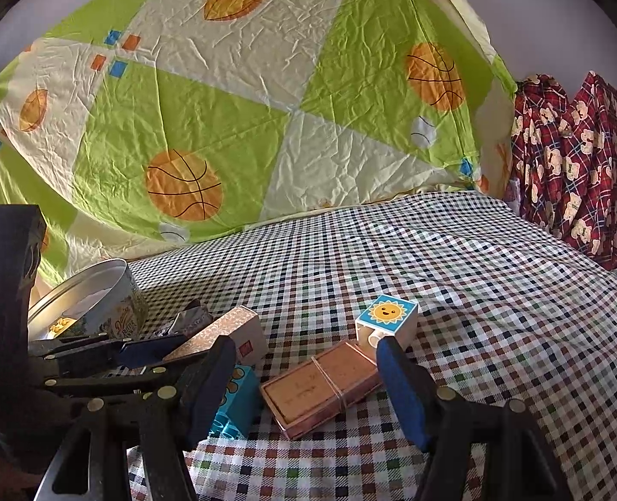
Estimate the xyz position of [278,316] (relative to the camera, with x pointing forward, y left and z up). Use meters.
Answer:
(0.250, 0.029, -0.064)

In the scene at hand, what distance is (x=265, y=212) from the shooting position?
51.6 cm

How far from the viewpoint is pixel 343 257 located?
0.342m

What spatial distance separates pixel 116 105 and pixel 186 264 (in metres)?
0.378

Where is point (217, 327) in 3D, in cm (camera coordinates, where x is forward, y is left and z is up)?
(18.0, 6.8, -5.6)

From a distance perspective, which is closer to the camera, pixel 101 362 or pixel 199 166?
pixel 101 362

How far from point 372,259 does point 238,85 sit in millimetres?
389

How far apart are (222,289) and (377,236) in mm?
232

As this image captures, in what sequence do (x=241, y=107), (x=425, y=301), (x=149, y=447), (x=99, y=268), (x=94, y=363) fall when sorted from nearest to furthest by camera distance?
(x=149, y=447)
(x=94, y=363)
(x=425, y=301)
(x=99, y=268)
(x=241, y=107)

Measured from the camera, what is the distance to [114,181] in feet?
1.425

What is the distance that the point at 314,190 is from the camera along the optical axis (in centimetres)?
50.6

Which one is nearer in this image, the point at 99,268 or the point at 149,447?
the point at 149,447

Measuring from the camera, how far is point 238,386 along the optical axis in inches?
5.44

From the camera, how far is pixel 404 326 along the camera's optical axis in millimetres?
165

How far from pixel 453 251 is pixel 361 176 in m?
0.260

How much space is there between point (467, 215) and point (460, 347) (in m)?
0.305

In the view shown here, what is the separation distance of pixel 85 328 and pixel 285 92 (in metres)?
0.471

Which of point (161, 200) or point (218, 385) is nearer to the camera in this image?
point (218, 385)

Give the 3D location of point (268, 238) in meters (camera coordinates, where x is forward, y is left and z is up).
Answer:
(0.465, 0.071, 0.022)

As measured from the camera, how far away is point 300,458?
0.114 m

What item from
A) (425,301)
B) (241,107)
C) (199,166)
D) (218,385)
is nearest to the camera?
(218,385)

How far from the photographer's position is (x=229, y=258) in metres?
0.420

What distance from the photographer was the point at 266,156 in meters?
0.466
